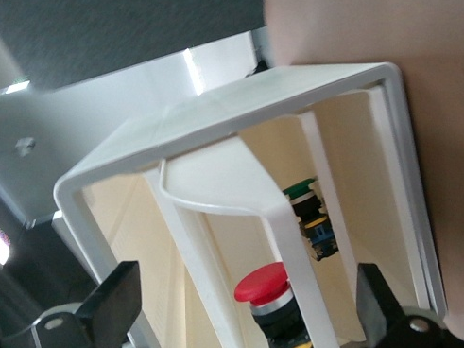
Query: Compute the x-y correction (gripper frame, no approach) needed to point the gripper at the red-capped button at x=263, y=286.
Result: right 5 mm, down 28 mm
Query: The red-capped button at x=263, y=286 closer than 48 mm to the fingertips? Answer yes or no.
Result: no
